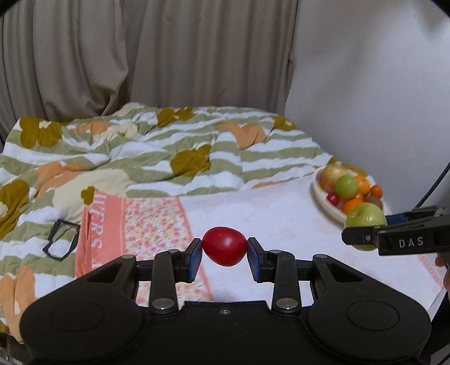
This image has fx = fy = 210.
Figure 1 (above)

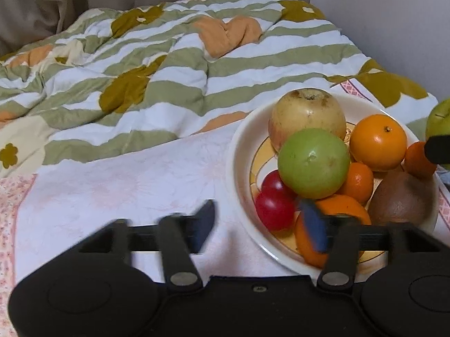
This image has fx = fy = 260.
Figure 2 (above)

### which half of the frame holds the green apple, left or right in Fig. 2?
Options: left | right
right

